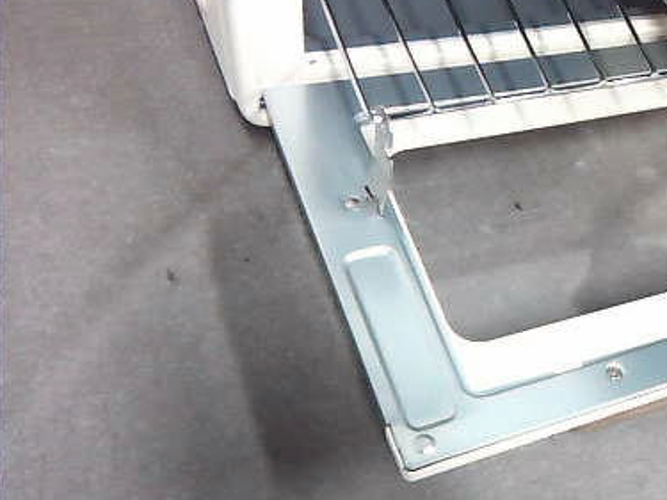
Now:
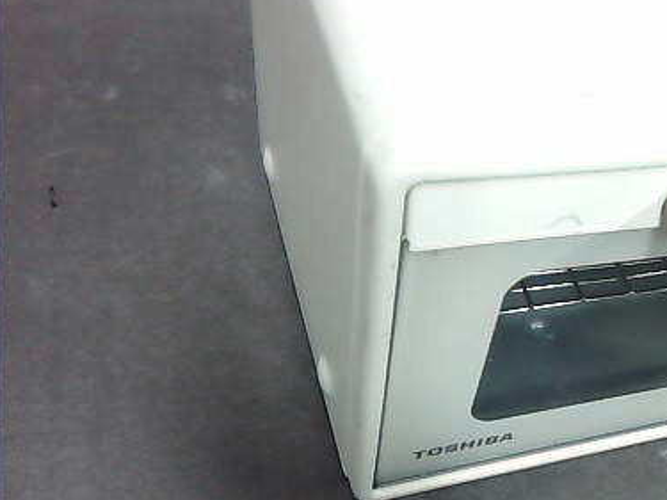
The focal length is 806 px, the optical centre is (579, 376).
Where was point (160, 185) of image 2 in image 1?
out of view
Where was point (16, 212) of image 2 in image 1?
out of view
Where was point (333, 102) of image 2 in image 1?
out of view
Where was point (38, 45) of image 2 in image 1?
out of view
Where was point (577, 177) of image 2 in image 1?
out of view
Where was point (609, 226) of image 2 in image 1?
out of view
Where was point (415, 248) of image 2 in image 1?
out of view
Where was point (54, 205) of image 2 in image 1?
out of view
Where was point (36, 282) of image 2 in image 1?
out of view
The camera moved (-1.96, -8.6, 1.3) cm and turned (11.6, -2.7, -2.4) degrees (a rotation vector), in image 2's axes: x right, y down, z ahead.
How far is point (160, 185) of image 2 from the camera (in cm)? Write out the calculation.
Same point in image 1: out of view, so can't triangulate
Depth by eye ≈ 42.8 cm
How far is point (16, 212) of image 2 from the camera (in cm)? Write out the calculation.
Same point in image 1: out of view, so can't triangulate
Depth by eye ≈ 39.6 cm
